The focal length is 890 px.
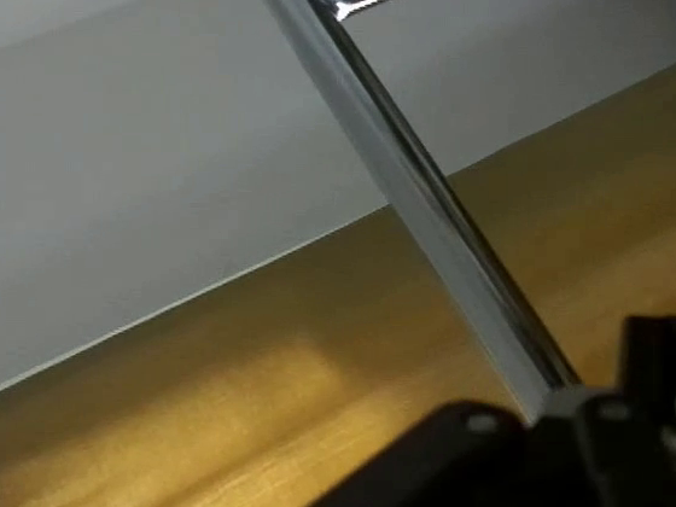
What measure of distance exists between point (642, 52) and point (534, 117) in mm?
301

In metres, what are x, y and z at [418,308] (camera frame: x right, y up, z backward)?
(0.113, -0.077, -1.231)

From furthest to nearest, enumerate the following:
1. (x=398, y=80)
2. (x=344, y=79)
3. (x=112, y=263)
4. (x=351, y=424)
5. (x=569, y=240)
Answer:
1. (x=398, y=80)
2. (x=112, y=263)
3. (x=569, y=240)
4. (x=351, y=424)
5. (x=344, y=79)

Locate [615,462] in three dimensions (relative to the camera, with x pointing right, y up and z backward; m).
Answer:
(0.035, -0.026, -0.106)

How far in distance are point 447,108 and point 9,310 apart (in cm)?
82.1

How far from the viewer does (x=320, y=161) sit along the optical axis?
1.61 m

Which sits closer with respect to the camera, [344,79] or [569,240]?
[344,79]

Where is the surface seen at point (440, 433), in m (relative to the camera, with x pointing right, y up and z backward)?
(0.014, -0.024, -0.118)

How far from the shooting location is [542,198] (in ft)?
4.36

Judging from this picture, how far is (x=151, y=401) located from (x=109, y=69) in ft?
2.59

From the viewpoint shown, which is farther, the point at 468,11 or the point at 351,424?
the point at 468,11

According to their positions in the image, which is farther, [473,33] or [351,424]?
[473,33]

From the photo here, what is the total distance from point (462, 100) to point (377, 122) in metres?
1.36

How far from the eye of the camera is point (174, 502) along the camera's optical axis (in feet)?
3.59

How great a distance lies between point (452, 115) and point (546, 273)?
517 mm

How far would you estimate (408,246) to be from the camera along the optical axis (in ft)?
4.24

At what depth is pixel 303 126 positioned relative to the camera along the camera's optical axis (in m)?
1.66

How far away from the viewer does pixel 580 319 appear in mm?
1209

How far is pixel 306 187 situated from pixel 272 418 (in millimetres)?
542

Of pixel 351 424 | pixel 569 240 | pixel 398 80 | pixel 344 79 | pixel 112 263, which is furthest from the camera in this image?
pixel 398 80

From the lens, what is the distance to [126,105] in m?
1.69

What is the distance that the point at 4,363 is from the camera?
1.43 meters

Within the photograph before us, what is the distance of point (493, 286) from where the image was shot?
332 mm
